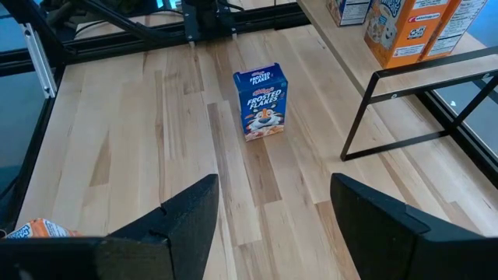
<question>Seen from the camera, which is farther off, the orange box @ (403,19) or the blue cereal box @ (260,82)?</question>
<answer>the blue cereal box</answer>
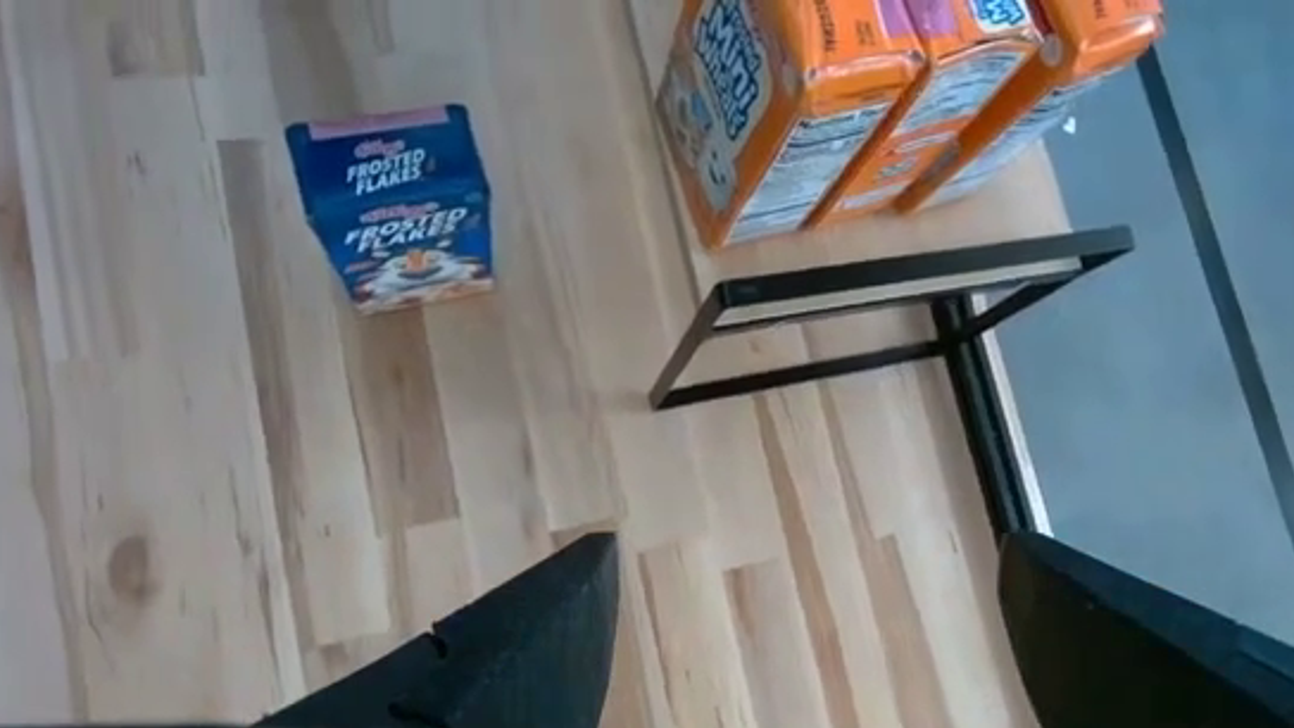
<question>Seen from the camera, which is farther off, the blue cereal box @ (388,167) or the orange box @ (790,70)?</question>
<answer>the blue cereal box</answer>
